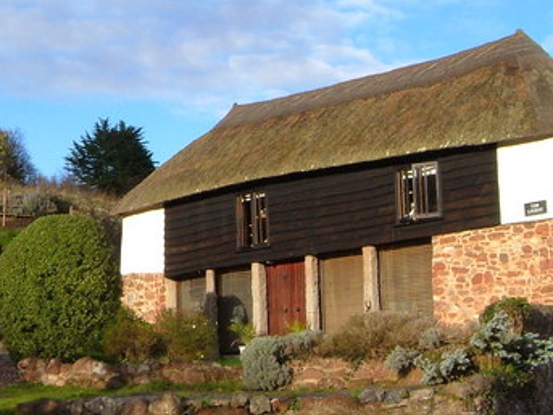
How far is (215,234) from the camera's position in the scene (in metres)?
21.9

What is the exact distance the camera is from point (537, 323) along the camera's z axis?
13634mm

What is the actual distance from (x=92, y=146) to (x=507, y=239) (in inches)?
1301

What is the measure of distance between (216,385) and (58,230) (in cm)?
468

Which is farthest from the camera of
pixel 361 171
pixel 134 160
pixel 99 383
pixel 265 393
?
pixel 134 160

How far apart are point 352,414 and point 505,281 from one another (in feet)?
21.0

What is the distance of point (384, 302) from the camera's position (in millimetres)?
18924

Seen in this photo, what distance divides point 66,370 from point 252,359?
14.1 feet

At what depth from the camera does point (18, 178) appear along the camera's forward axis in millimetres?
48739

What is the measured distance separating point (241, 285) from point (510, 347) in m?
10.6

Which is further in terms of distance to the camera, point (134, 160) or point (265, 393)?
point (134, 160)

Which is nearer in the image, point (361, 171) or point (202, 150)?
point (361, 171)

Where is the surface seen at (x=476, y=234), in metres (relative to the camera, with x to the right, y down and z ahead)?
(3.63, 0.51, 17.20)

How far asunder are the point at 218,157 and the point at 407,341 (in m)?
10.5

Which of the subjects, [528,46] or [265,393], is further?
[528,46]

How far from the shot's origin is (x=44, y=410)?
13.5m

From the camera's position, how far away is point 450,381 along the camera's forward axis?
36.9ft

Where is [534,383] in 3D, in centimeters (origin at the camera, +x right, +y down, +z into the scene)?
(338, 231, 1240)

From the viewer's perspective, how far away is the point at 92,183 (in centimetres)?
4601

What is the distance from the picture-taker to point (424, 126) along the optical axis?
1818cm

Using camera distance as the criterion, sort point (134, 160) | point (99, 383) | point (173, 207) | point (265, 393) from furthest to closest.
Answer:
point (134, 160), point (173, 207), point (99, 383), point (265, 393)

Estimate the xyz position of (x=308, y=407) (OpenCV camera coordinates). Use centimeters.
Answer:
(40, 249, 1148)

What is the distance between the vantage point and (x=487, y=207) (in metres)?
17.1
